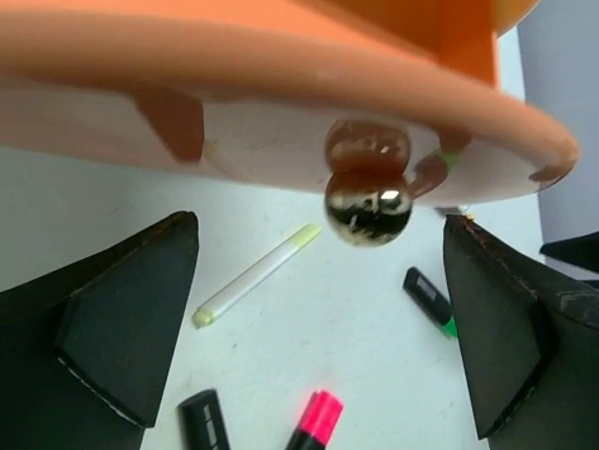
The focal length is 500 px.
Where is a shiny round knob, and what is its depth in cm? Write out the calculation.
Location: (369, 207)
Endpoints: (326, 208), (410, 208)
Size in pixels = 410 - 326 = 84 px
True size ≈ 2.1 cm
Distance from the camera = focal length · true size / size in pixels = 500 · 2.1 / 84 = 12.5 cm
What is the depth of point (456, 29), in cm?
21.1
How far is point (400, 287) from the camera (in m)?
0.487
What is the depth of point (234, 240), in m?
0.348
